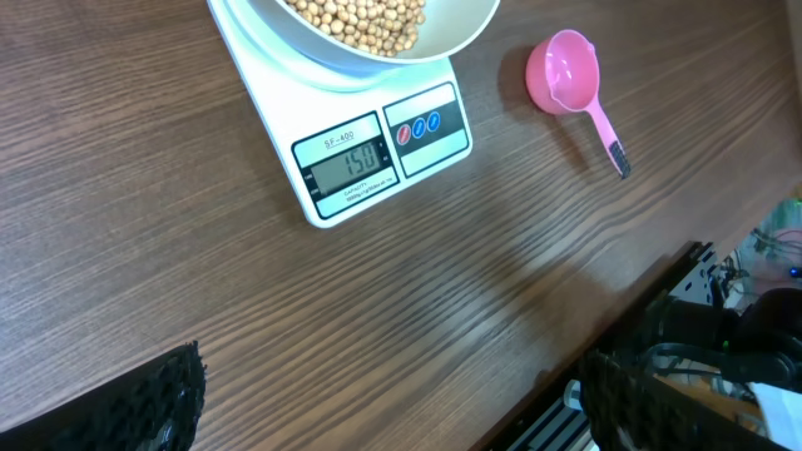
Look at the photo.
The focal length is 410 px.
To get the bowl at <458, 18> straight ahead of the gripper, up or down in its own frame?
Move the gripper up.
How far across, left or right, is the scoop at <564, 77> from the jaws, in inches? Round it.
Approximately 6 in to the right.
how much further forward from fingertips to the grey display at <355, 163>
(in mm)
200 mm or so.
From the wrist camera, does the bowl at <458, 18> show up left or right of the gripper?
Right, I think.
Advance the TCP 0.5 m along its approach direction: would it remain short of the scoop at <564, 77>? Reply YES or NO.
NO
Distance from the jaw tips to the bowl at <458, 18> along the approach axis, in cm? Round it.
21 cm or so.
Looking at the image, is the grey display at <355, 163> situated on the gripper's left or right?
Left, that's it.
